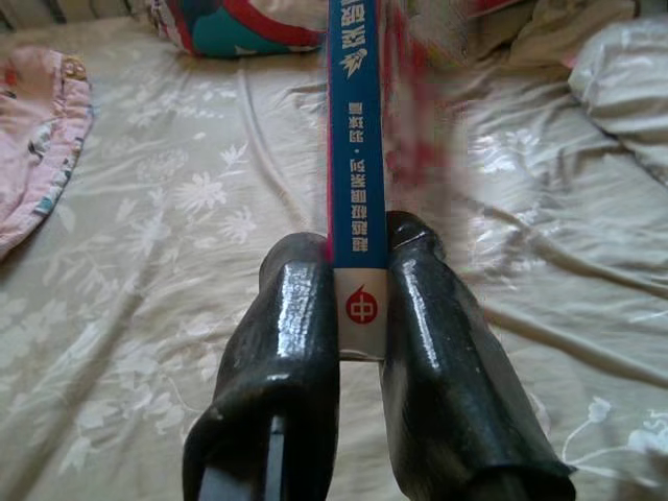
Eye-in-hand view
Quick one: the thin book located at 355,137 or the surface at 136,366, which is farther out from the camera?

The surface at 136,366

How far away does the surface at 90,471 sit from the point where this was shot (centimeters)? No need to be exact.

37 cm

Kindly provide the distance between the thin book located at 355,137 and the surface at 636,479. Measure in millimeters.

389 mm

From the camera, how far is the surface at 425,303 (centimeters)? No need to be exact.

6 cm

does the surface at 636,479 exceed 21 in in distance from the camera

No

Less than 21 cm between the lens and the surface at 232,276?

No

